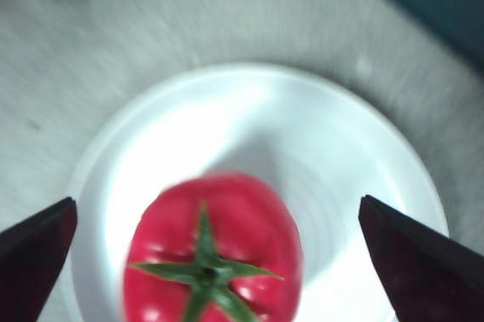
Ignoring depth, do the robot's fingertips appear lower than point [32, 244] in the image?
No.
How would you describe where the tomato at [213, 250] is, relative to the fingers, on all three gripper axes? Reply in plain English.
Looks like 2 millimeters left, 24 millimeters down and 9 millimeters forward.
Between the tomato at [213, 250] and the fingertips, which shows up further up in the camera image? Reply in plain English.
The fingertips are further up in the camera image.
